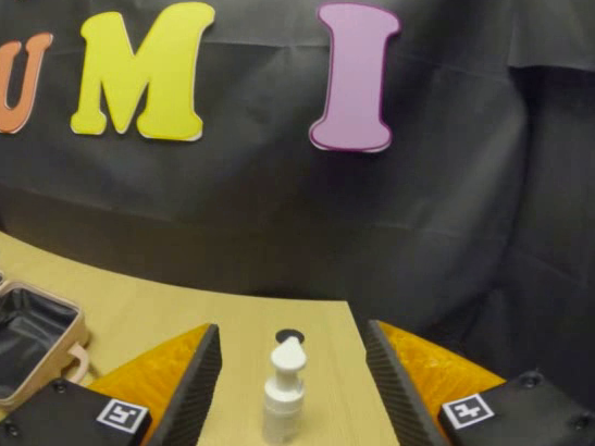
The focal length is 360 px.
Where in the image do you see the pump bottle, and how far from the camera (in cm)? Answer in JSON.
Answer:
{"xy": [282, 396], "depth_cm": 35.3}

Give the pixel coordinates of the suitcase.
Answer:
(64, 324)

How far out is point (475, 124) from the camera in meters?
0.68

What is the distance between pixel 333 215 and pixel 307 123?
22.2cm

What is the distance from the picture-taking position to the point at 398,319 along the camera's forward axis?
0.84m

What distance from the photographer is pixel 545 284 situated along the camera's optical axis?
0.66 meters

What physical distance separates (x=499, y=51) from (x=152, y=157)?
2.688ft

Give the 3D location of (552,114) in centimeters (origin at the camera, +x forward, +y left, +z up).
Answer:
(62.0, -57.6, 26.2)

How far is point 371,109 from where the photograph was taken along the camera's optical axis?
66.0 cm

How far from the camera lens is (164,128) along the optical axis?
68.8 cm

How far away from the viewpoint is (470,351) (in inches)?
34.46

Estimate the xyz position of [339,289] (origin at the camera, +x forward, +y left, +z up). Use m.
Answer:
(0.811, -0.099, -0.175)

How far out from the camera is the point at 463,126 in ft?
2.24

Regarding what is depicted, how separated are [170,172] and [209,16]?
1.265ft

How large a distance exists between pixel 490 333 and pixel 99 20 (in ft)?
4.30

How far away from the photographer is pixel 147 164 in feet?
2.36
